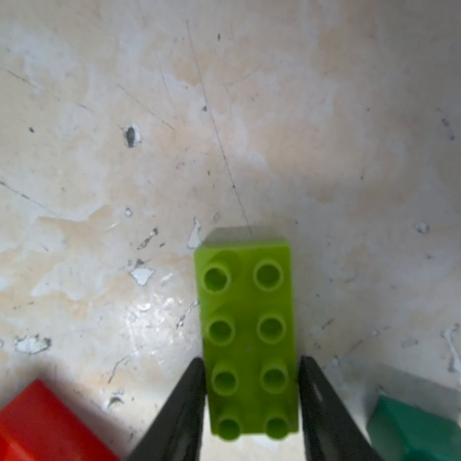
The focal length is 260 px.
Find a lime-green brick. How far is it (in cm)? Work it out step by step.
Location: (242, 271)
Edge pixels: (203, 343), (294, 337)
Span in pixels = √((294 − 203)² + (343 − 337)²) = 91 px
Physical span ≈ 2.9 cm
Depth = focal length × physical span / span in pixels = 260 × 2.9 / 91 = 8.3 cm
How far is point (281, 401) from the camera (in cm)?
8.4
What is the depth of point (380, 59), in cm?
8.2
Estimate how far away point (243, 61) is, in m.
0.084
